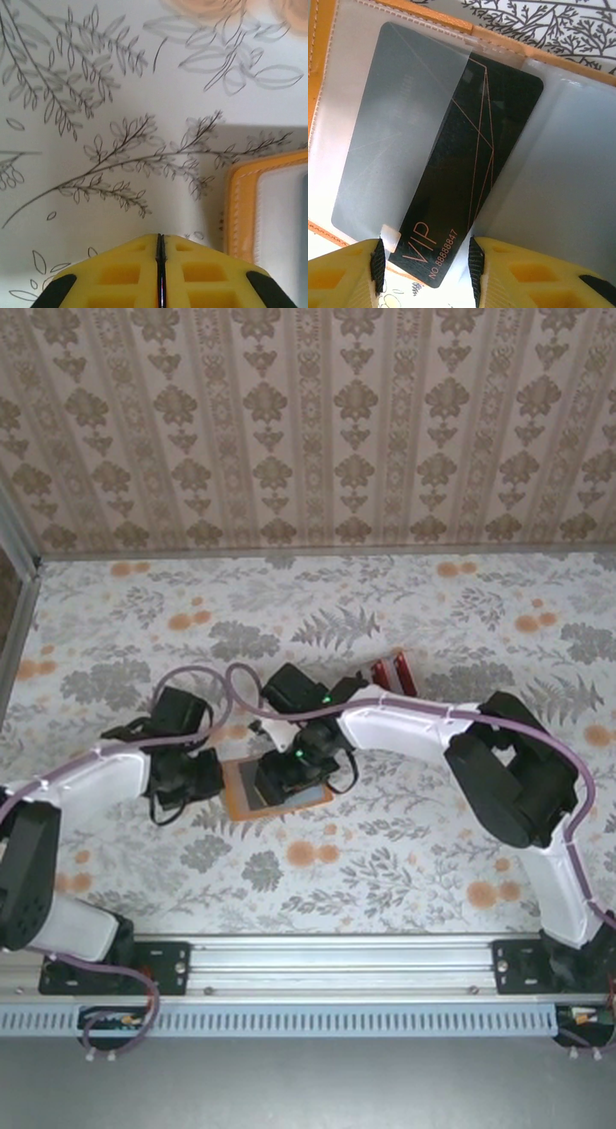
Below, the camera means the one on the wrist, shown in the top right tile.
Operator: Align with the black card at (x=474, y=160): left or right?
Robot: right
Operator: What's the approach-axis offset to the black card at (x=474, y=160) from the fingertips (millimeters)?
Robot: approx. 7 mm
